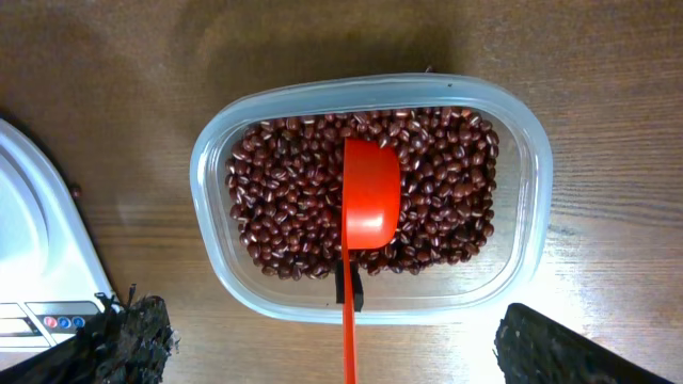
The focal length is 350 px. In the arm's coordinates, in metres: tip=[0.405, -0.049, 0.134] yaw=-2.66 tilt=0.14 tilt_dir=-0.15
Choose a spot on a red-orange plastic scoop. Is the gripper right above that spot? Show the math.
Red-orange plastic scoop: pixel (370, 195)
Going straight down, the gripper lands at: (356, 210)
Gap right in the image: about 0.006 m
Gap up in the image: about 0.007 m
Image right, in the arm's axes = (cos(yaw), sin(yaw)) = (cos(-2.66), sin(-2.66)) = (-0.886, -0.463)
Image up, in the arm's axes = (-sin(yaw), cos(yaw)) = (0.463, -0.886)
Move = gap right * image right + gap up * image up = 0.006 * (-0.886, -0.463) + 0.007 * (0.463, -0.886) = (-0.002, -0.009) m
New position = tip + move = (0.405, -0.049) + (-0.002, -0.009) = (0.403, -0.058) m
Length of the move = sqrt((-0.002)^2 + (-0.009)^2) = 0.009 m
Lined up (within 0.02 m)? 0.009 < 0.02, so yes
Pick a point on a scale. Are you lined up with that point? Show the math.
Scale: pixel (53, 277)
Going straight down, the gripper lands at: (356, 210)
Gap right in the image: about -0.238 m
Gap up in the image: about -0.090 m
Image right, in the arm's axes = (cos(yaw), sin(yaw)) = (cos(-2.66), sin(-2.66)) = (-0.886, -0.463)
Image up, in the arm's axes = (-sin(yaw), cos(yaw)) = (0.463, -0.886)
Move = gap right * image right + gap up * image up = -0.238 * (-0.886, -0.463) + (-0.090) * (0.463, -0.886) = (0.169, 0.190) m
New position = tip + move = (0.405, -0.049) + (0.169, 0.190) = (0.574, 0.141) m
Length of the move = sqrt(0.169^2 + 0.190^2) = 0.254 m
Lined up (within 0.02 m)? 0.254 >= 0.02, so no
